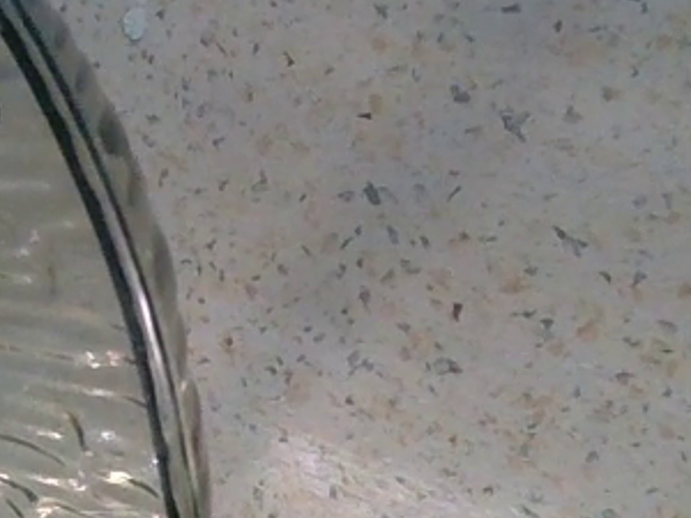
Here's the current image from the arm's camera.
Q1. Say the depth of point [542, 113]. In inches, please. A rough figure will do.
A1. 7

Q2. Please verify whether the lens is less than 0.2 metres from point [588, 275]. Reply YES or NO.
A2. YES

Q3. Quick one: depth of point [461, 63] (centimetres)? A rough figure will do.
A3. 18

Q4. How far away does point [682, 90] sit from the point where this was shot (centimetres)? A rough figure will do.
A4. 16

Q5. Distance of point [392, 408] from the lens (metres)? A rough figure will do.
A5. 0.19

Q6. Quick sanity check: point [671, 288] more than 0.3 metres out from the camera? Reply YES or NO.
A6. NO

